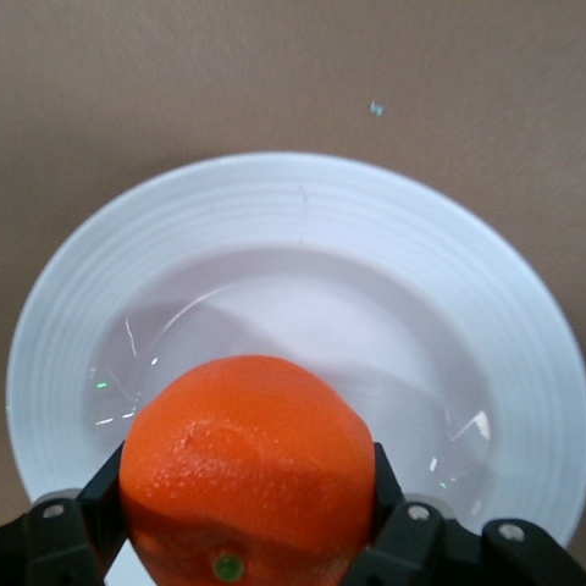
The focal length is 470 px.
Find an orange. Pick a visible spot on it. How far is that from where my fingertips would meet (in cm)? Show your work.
Where the fingertips would meet: at (252, 477), depth ≈ 16.4 cm
Orange: at (249, 471), depth ≈ 11.3 cm
Ahead = object depth − fingertip depth = 11.3 − 16.4 = -5.1 cm
Right of the fingertips ≈ 0.3 cm
Down from the fingertips ≈ -2.1 cm
Distance = √(ahead² + right² + down²) = √((-5.1)² + 0.3² + (-2.1)²) = 5.5 cm
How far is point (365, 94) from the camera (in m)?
0.169
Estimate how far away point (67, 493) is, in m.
0.121
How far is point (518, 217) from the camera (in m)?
0.174
